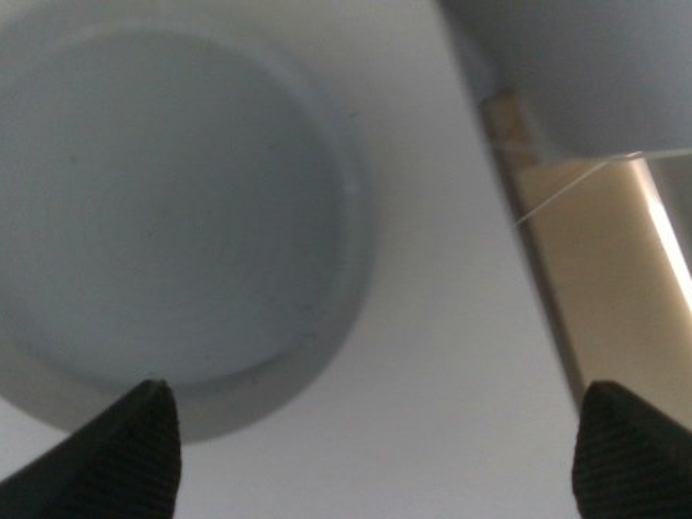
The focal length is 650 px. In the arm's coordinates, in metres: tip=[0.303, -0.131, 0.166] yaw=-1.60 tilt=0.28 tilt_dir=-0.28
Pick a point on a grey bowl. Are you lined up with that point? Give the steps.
Grey bowl: pixel (134, 216)
Where the gripper would land: (329, 309)
Offset right in the picture ~ -0.080 m
Offset up in the picture ~ 0.040 m
Picture right, in the arm's axes = (cos(yaw), sin(yaw)) = (cos(-1.60), sin(-1.60)) = (-0.029, -1.000)
Picture up, in the arm's axes = (-sin(yaw), cos(yaw)) = (1.000, -0.029)
Move = offset right * picture right + offset up * picture up = -0.080 * (-0.029, -1.000) + 0.040 * (1.000, -0.029) = (0.042, 0.079) m
Goal = tip + move = (0.303, -0.131) + (0.042, 0.079) = (0.345, -0.052) m
Distance to move = sqrt(0.042**2 + 0.079**2) = 0.089 m
Lined up (within 0.02 m)? 0.089 >= 0.02, so no
